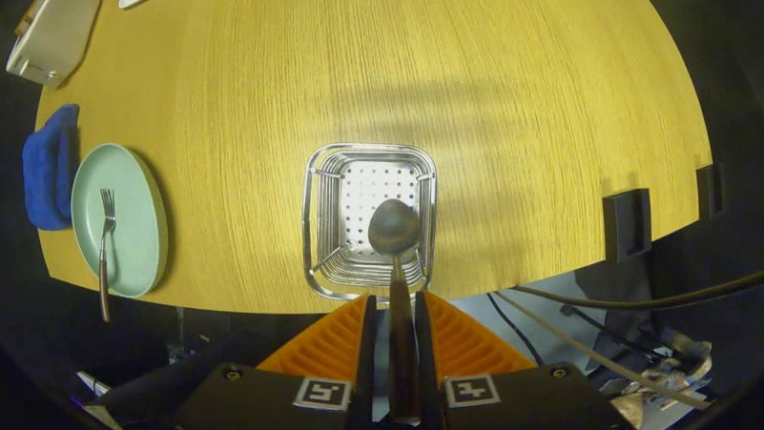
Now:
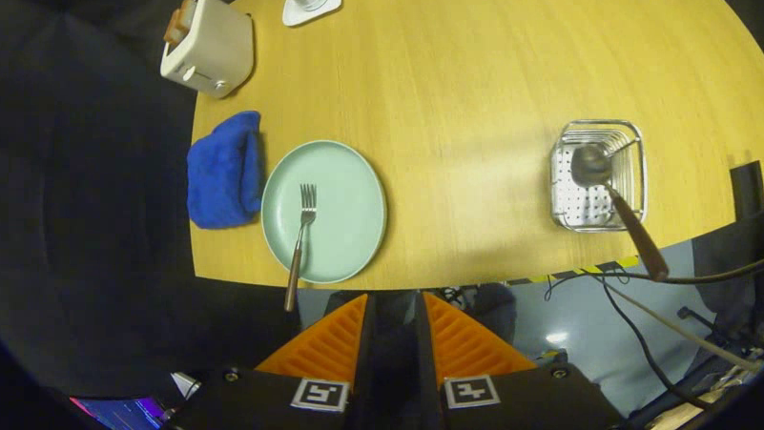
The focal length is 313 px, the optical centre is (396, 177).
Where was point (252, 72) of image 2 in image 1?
[82, 60]
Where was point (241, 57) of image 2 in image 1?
[75, 44]
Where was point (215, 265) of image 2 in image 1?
[59, 266]
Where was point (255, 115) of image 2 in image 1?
[74, 109]
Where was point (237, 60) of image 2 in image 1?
[69, 48]
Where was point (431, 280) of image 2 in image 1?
[220, 304]
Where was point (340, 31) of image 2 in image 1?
[163, 14]
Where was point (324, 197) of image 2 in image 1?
[120, 205]
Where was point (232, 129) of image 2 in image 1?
[52, 125]
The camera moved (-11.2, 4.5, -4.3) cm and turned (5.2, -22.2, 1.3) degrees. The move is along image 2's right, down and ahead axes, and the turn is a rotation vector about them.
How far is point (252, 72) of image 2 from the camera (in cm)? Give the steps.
Same point in image 1: (82, 60)
Lens distortion: too large to triangulate
Depth: about 53.2 cm
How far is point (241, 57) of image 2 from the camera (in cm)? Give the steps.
Same point in image 1: (75, 44)
Lens distortion: too large to triangulate
Depth: about 49.1 cm
